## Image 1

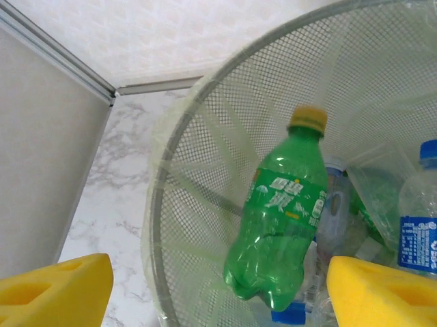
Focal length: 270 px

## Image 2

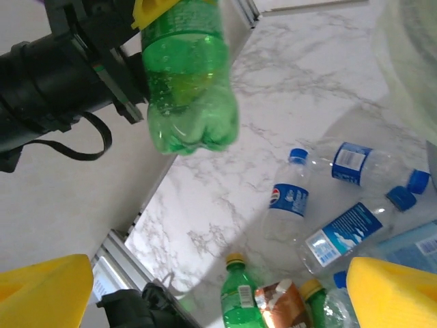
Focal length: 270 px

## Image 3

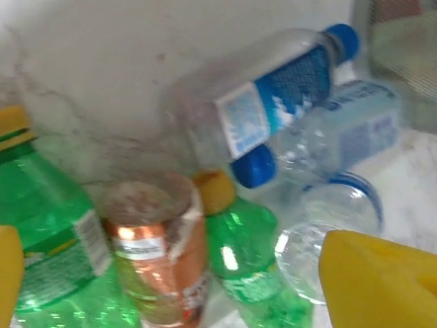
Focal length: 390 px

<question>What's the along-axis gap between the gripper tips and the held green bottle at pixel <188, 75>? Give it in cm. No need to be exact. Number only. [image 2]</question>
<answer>10</answer>
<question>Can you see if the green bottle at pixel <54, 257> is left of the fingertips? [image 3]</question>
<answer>Yes</answer>
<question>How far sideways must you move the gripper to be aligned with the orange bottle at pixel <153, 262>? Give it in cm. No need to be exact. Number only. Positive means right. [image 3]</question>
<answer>-1</answer>
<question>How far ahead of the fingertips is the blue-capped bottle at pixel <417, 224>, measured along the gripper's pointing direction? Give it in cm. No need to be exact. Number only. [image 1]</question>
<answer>11</answer>
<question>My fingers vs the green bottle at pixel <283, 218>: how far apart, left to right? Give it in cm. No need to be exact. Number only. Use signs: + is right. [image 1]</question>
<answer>4</answer>
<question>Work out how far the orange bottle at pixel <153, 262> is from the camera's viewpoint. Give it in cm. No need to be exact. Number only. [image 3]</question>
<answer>21</answer>
